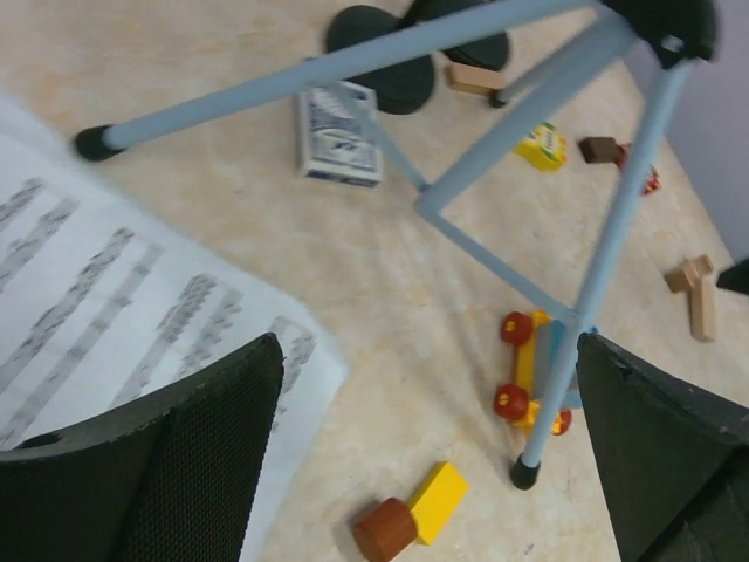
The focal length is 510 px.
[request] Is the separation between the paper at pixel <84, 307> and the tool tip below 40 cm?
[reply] yes
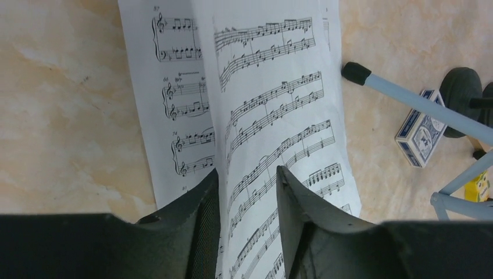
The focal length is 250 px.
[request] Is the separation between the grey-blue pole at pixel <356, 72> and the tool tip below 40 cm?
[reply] yes
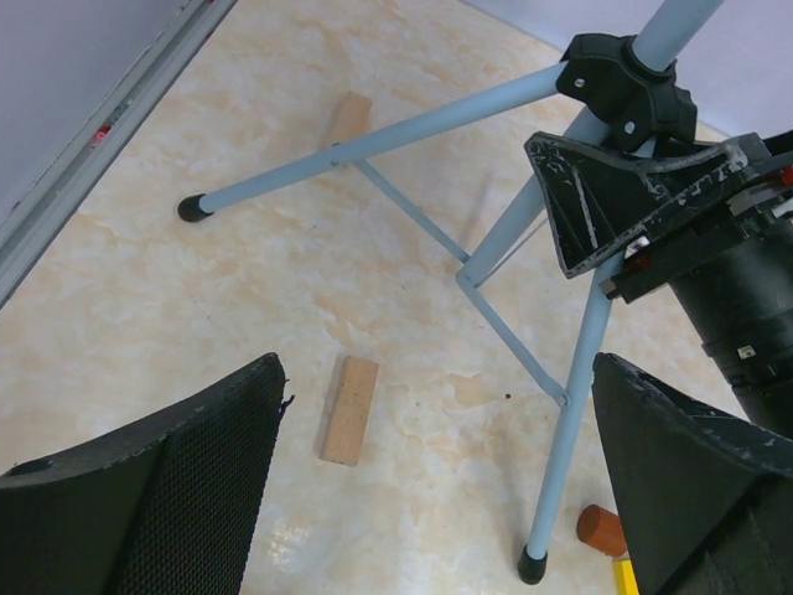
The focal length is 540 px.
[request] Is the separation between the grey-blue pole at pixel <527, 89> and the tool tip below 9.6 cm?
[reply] no
